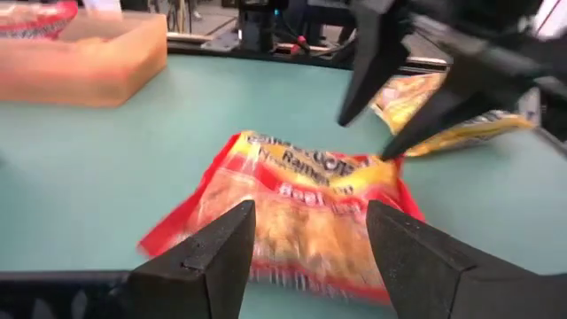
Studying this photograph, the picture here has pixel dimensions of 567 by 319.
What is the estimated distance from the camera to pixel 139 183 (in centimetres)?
20.7

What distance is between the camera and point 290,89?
1.208 feet

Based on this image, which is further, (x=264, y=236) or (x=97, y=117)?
(x=97, y=117)

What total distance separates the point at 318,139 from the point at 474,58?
0.153 metres

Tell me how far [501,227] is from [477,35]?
13.1cm

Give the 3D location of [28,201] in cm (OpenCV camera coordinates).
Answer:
(-16.8, 2.6, 18.6)

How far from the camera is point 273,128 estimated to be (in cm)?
28.5

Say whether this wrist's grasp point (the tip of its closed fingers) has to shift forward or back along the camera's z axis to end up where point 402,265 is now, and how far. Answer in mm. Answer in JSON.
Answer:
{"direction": "back", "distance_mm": 29}

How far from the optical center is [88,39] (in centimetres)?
37.1

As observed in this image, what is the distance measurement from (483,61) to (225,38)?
1.428 ft

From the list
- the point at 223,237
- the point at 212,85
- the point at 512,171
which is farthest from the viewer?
the point at 212,85

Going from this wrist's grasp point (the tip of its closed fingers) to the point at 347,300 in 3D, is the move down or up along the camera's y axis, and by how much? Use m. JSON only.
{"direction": "down", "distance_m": 0.052}

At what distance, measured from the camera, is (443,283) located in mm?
63

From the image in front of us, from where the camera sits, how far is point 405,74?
439 millimetres

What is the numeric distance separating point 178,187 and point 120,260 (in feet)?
0.207

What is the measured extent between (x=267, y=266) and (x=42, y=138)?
0.792 ft

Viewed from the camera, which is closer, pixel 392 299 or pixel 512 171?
pixel 392 299

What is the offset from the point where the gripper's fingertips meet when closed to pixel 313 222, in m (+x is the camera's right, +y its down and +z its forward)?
(0.003, 0.011, 0.033)

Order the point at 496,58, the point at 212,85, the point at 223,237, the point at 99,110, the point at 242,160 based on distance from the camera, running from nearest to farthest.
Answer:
the point at 223,237 < the point at 496,58 < the point at 242,160 < the point at 99,110 < the point at 212,85

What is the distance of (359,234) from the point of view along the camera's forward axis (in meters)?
0.143

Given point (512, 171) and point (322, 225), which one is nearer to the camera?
point (322, 225)

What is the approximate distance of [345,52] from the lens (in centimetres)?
42.6

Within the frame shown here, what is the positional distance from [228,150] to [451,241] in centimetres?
14.1

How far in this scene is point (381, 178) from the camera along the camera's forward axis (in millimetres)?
176

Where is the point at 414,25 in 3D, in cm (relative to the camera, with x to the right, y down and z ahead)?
(7.8, -8.4, 17.4)

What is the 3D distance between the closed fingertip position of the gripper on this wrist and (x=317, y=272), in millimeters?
35

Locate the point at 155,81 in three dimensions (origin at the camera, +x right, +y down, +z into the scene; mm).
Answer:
(-165, -102, 362)
